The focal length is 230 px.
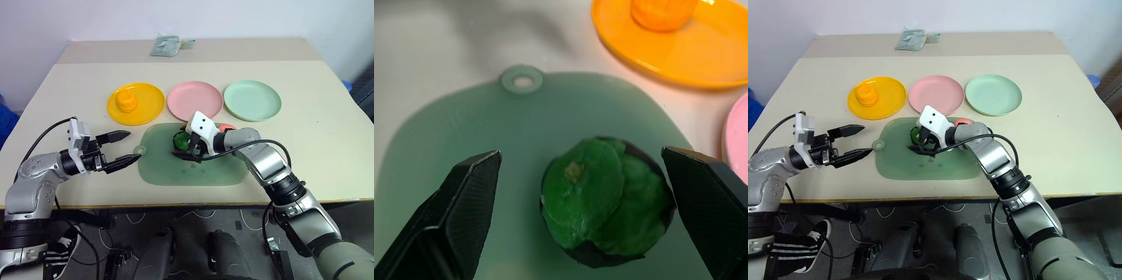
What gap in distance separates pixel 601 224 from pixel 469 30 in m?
0.244

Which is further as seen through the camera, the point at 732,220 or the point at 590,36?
the point at 590,36

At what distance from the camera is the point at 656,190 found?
0.088m

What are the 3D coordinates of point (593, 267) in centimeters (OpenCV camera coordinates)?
(1.4, 5.2, 9.3)

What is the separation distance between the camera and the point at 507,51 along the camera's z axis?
8.94 inches

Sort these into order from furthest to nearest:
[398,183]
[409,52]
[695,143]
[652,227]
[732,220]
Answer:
1. [409,52]
2. [695,143]
3. [398,183]
4. [652,227]
5. [732,220]

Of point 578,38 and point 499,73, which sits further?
point 578,38

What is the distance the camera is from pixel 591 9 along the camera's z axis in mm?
272

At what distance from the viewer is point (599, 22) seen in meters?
0.260

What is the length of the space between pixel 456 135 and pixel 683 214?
14.4 cm

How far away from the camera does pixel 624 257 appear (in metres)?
0.085

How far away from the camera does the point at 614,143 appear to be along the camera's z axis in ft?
0.316

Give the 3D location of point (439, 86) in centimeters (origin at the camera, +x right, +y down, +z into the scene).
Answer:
(-9.9, -4.5, 19.2)

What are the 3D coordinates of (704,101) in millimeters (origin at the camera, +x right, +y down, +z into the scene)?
(132, -34, 205)

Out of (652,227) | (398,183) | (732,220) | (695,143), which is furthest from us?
(695,143)

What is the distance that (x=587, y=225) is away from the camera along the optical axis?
84 millimetres

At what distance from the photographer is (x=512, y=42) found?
23.6 centimetres

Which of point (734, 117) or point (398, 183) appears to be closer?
point (398, 183)

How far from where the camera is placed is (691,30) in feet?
0.905

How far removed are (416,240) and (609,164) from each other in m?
0.066

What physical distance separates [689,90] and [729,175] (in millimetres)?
173

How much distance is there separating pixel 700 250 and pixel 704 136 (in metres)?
0.136

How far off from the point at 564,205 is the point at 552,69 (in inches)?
6.10
